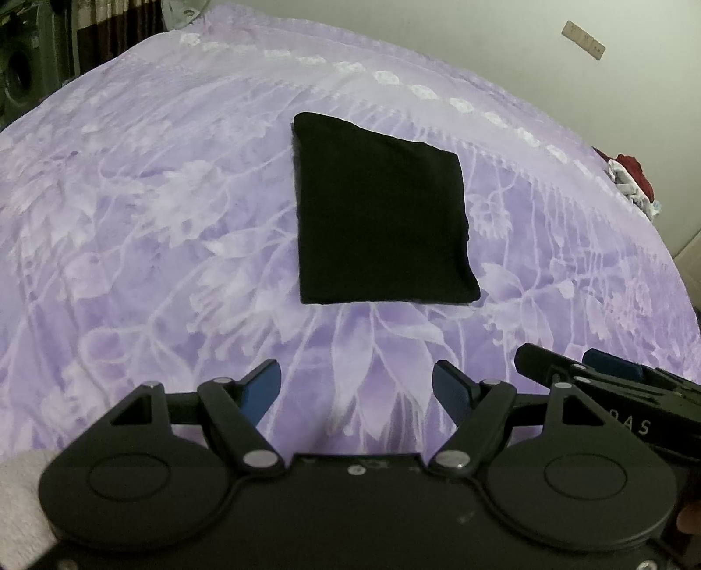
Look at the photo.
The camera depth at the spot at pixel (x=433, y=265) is 33 cm.
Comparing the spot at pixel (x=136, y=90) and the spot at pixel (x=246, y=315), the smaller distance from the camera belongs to the spot at pixel (x=246, y=315).
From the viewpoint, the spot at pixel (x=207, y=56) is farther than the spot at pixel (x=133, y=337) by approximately 35 cm.
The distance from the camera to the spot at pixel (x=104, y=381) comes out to 18 cm.
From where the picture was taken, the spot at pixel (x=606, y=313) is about 39 cm away.
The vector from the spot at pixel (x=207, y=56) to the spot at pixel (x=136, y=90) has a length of 23 cm.
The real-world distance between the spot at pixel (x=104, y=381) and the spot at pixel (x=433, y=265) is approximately 32 cm.
